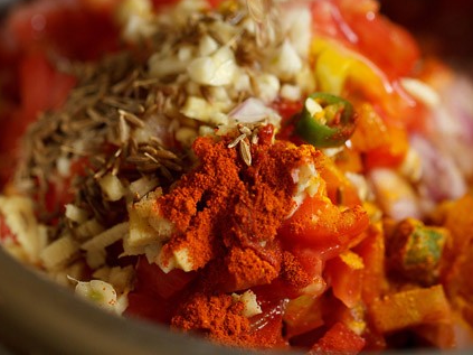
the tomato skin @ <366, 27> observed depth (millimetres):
252
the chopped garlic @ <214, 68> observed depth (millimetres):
219
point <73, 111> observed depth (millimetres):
231
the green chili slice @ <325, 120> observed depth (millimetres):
217
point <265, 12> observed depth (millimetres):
233
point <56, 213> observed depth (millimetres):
222
